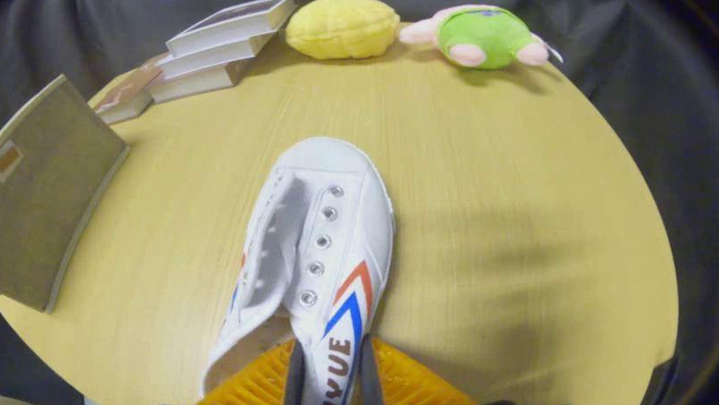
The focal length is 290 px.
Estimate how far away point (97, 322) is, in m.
0.20
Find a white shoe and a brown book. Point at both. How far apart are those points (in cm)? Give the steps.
White shoe: pixel (323, 228), depth ≈ 16.6 cm
Brown book: pixel (126, 99), depth ≈ 35.3 cm
Difference across the image ≈ 43.8 cm
Depth difference = 35.3 − 16.6 = 18.7 cm
Total distance = √(difference across the image² + depth difference²) = √(43.8² + 18.7²) = 47.6 cm
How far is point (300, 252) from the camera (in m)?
0.16
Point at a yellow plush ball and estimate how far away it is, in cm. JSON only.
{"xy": [342, 27], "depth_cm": 29.2}
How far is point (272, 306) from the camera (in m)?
0.14
